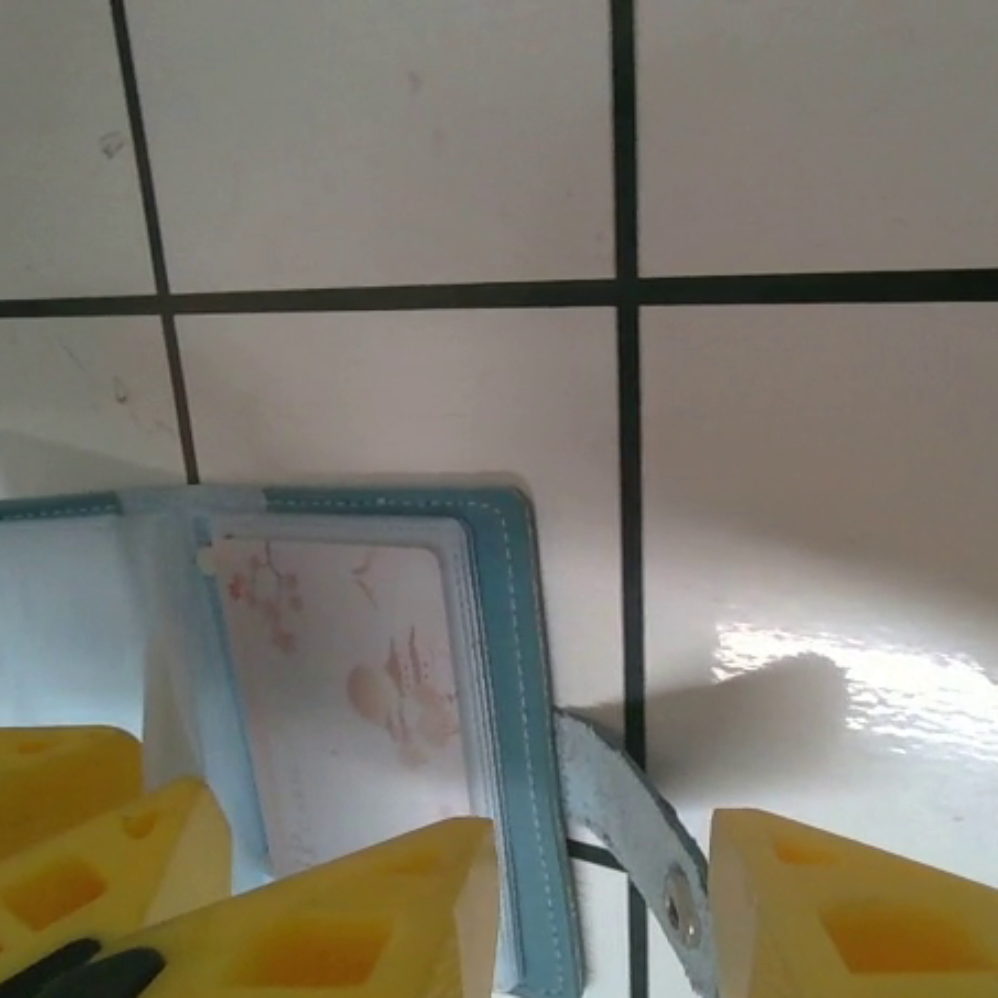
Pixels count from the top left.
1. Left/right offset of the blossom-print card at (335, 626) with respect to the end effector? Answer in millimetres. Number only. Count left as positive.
49
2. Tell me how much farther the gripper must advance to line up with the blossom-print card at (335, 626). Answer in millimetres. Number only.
73
